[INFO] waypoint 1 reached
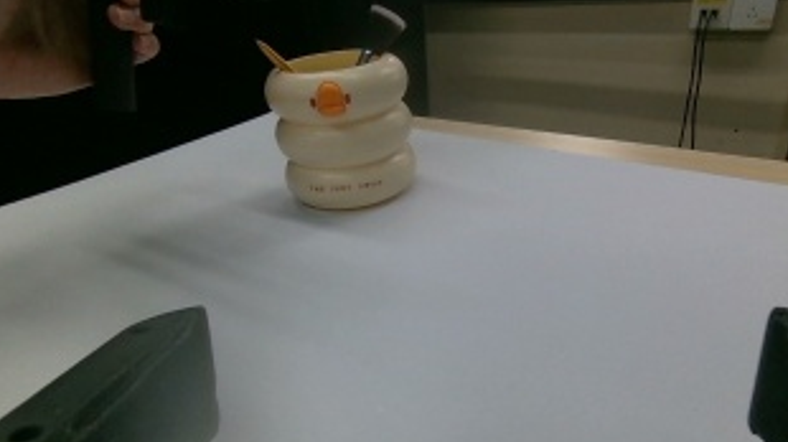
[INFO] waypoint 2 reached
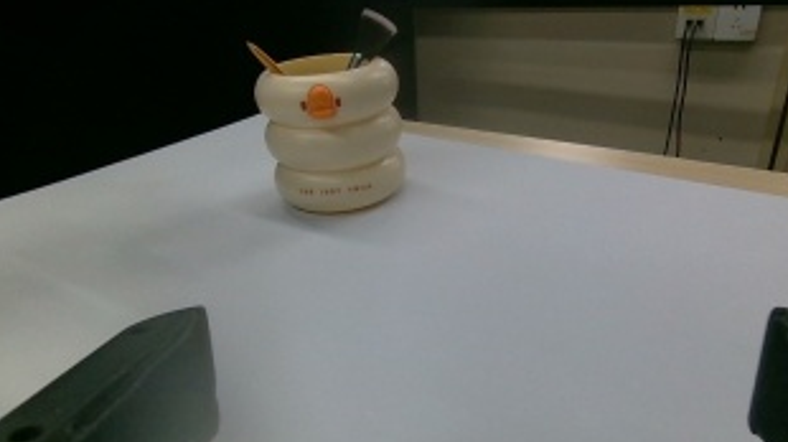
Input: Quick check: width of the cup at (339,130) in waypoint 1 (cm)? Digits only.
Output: 9.7
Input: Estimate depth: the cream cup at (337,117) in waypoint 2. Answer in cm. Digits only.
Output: 36.8
